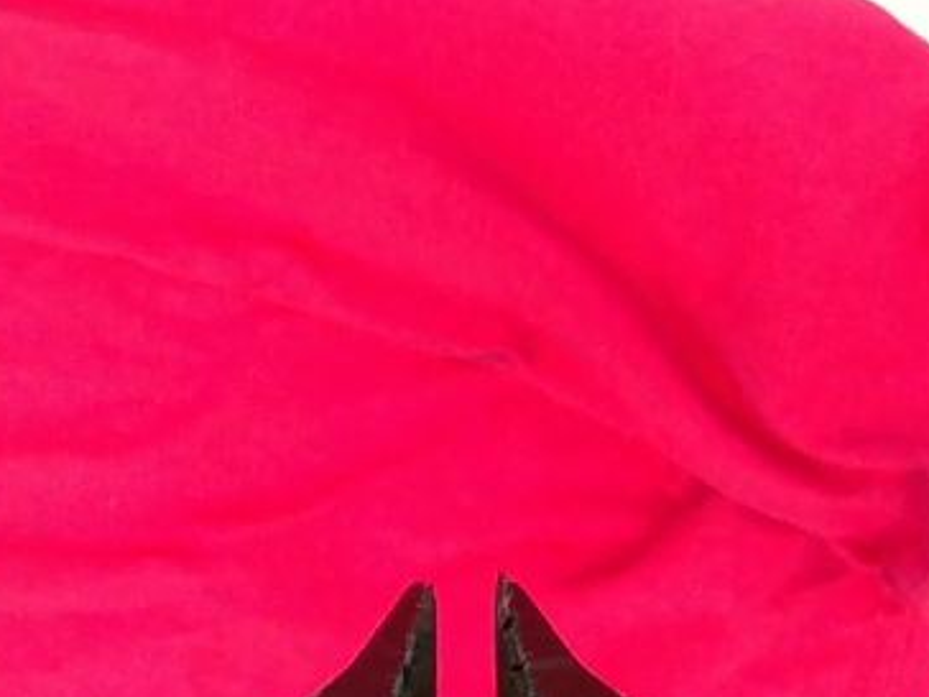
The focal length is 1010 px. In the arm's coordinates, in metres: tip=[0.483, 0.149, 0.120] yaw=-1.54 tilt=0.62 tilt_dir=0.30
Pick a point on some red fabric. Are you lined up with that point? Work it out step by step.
Red fabric: at (169, 264)
Spot straight below the gripper: (550, 420)
Error right in the image ≈ -0.092 m
Error up in the image ≈ 0.036 m
Image right, in the arm's axes = (cos(yaw), sin(yaw)) = (cos(-1.54), sin(-1.54)) = (0.031, -1.000)
Image up, in the arm's axes = (-sin(yaw), cos(yaw)) = (1.000, 0.031)
Move = error right × image right + error up × image up = -0.092 × (0.031, -1.000) + 0.036 × (1.000, 0.031) = (0.033, 0.093) m
New position = tip + move = (0.483, 0.149) + (0.033, 0.093) = (0.516, 0.242) m
Length of the move = √(0.033² + 0.093²) = 0.099 m
Lined up (within 0.02 m)? 0.099 ≥ 0.02, so no
